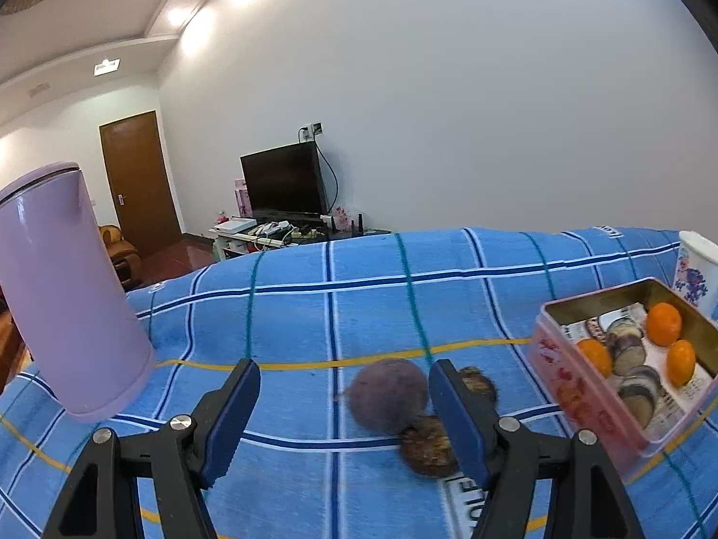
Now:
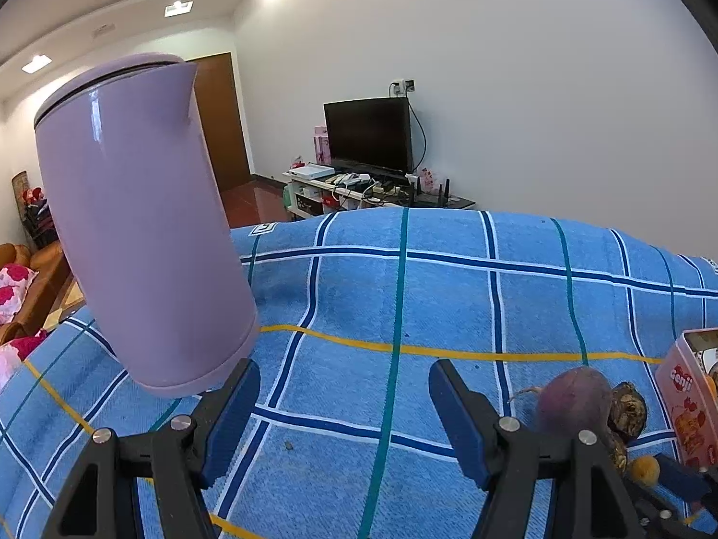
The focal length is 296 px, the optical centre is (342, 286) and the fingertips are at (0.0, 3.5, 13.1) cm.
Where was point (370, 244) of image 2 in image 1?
[228, 287]
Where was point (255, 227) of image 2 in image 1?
[153, 286]
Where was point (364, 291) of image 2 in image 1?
[225, 325]
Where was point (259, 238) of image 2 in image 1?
[155, 295]
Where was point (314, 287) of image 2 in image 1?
[190, 328]
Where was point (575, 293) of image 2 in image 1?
[417, 295]
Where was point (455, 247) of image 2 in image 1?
[295, 278]
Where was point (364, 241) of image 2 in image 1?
[224, 285]
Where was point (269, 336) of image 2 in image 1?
[160, 370]
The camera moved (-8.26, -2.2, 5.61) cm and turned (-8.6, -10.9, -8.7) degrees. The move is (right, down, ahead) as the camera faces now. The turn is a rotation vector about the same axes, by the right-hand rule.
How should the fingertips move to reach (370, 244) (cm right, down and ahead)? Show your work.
Same point in image 1: (228, 287)
Lens distortion: too large to triangulate
Estimated depth: about 25.5 cm
Right of the camera = (x - centre x) * depth / focal length = (370 - 342) * 25.5 / 296 = 2.4 cm
Down from the camera = (y - centre y) * depth / focal length = (244 - 286) * 25.5 / 296 = -3.6 cm
From the fingertips = (right, down, depth) - fingertips = (2.4, -3.6, 25.5) - (0.0, 3.5, 13.1) = (2.4, -7.1, 12.4) cm
Would closing now pinch that exact spot? no
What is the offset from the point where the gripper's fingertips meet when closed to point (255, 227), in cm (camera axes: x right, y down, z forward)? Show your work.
Same point in image 1: (153, 286)
Lens distortion: too large to triangulate
Estimated depth: about 32.6 cm
Right of the camera: about -10.0 cm
Down from the camera: about -6.9 cm
From the fingertips = (right, down, depth) - fingertips = (-10.0, -6.9, 32.6) - (0.0, 3.5, 13.1) = (-10.0, -10.4, 19.5) cm
Would closing now pinch that exact spot? no
